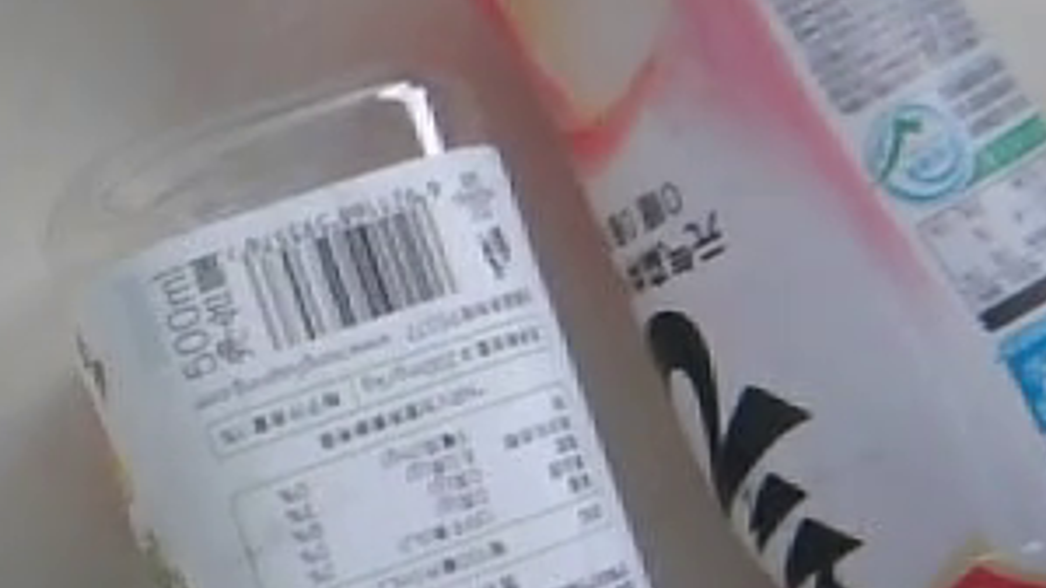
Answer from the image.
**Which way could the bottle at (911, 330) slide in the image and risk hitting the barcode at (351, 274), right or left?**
left

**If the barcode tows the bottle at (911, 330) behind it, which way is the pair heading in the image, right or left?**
left

